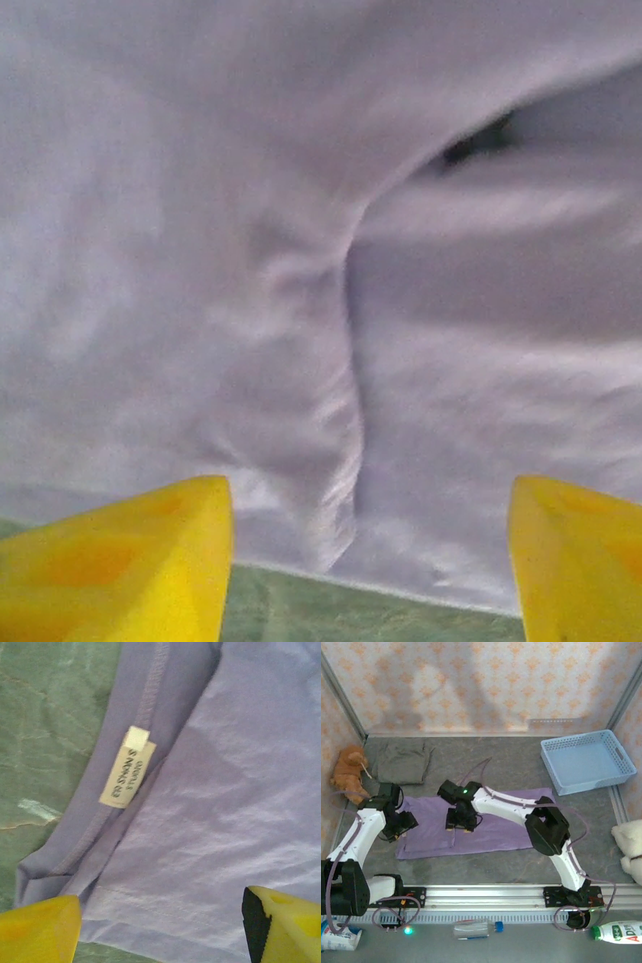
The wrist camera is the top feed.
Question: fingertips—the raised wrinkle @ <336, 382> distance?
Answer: About 0.053 m from the raised wrinkle @ <336, 382>.

